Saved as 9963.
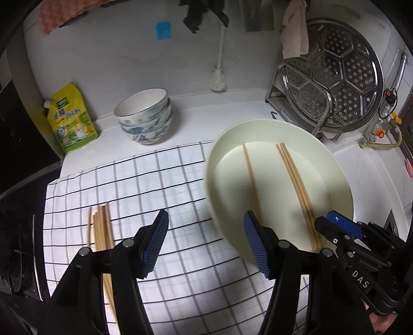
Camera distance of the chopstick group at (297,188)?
I'd estimate 27.4 centimetres.
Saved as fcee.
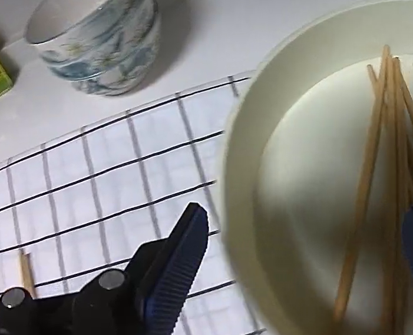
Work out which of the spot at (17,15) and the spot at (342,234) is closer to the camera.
That's the spot at (342,234).
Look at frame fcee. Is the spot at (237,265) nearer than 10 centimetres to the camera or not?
no
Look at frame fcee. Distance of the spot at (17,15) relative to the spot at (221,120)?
I get 28.5 centimetres.
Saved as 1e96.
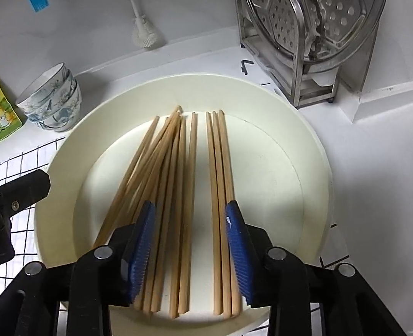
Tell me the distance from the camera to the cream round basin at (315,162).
About 20.0 centimetres.
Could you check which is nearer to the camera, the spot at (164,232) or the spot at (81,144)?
The spot at (164,232) is closer.
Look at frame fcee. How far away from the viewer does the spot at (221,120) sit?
I'd say 30.2 centimetres.
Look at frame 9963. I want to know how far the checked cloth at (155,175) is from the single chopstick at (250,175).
approx 18.2 centimetres
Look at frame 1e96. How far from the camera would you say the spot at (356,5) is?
Roughly 14.4 centimetres from the viewpoint.
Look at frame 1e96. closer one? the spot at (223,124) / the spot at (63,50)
It's the spot at (223,124).
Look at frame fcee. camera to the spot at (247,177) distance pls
Estimated at 23.5 centimetres.
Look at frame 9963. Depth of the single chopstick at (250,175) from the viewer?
28.7 centimetres or so.
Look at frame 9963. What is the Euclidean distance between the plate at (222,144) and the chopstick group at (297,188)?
roughly 17.1 centimetres
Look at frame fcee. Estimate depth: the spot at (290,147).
Around 25.5 centimetres.
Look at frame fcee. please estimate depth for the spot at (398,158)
That's 22.8 centimetres.
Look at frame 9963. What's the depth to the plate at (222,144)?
Looks like 27.4 centimetres.
